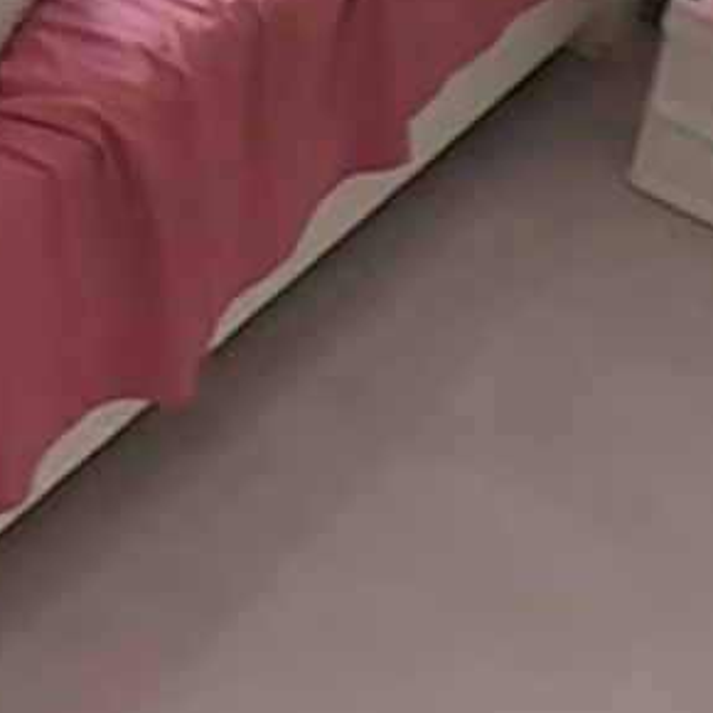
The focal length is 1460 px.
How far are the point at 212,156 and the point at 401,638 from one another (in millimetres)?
507

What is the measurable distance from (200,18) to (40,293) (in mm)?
285

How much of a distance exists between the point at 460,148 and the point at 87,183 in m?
0.72

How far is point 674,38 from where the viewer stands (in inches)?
63.73

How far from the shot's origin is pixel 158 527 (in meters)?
1.47

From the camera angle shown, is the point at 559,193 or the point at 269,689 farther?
the point at 559,193

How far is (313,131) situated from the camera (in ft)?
4.45

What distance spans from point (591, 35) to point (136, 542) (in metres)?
0.94

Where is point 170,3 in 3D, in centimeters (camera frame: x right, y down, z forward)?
(-15.9, -30.1, 127.0)

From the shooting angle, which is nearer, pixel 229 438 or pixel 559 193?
pixel 229 438

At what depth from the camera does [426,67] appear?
1.58 meters

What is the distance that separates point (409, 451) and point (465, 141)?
375mm

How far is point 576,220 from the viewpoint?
1.77 metres

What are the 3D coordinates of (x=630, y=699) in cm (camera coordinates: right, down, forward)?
(26.0, 32.5, 137.2)

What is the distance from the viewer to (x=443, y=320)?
5.715ft

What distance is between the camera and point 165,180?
1292 millimetres

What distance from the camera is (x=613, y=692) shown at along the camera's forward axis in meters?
1.38

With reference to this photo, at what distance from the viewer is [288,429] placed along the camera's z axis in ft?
5.26

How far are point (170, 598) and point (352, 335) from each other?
39.1cm

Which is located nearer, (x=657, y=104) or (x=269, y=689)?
(x=269, y=689)

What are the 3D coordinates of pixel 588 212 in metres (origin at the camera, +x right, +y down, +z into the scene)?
(0.279, -0.172, 1.774)
